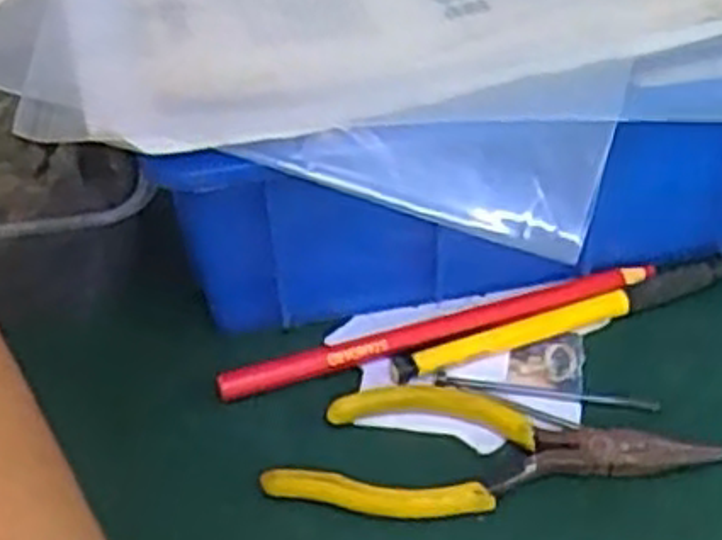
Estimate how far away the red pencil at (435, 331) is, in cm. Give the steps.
Opposite edges: (216, 389), (655, 270)
Physical size across the view ≈ 16.0 cm
Size in the image = √((655 − 216)² + (389 − 270)²) = 455 px
Focal length ≈ 1070 px
Depth = focal length × physical size ÷ size in the image = 1070 × 16.0 ÷ 455 = 37.6 cm
